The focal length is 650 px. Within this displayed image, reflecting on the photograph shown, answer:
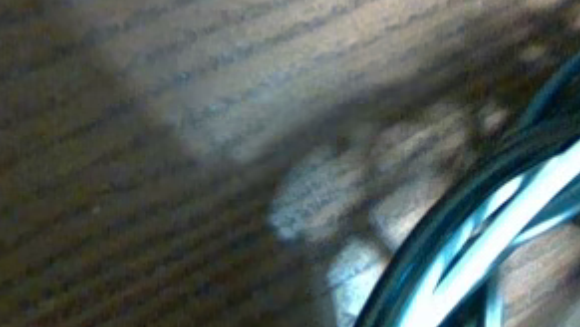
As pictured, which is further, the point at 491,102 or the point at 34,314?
the point at 491,102

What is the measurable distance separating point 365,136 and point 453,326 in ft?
0.111

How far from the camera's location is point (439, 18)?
99 millimetres

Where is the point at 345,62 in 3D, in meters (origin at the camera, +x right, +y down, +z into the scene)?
(0.008, -0.015, 0.094)

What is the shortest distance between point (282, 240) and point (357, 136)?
0.019m

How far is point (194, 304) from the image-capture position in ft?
0.300

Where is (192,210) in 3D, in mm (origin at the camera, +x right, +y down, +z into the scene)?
(-13, 6, 89)

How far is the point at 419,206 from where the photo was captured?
104 mm

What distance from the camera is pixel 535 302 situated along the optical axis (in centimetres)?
11.9

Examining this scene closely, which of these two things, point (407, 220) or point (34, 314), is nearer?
point (34, 314)

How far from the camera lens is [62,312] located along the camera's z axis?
8.4 cm

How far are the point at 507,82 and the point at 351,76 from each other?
30 millimetres

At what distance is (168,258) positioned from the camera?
0.291 ft

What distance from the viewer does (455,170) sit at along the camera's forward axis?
10.6 centimetres

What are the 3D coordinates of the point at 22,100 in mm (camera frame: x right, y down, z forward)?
(-31, -7, 78)

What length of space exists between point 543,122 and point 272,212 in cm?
4.5

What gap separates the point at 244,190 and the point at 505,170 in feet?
0.122

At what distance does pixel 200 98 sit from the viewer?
8.6cm

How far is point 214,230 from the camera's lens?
9.1 centimetres
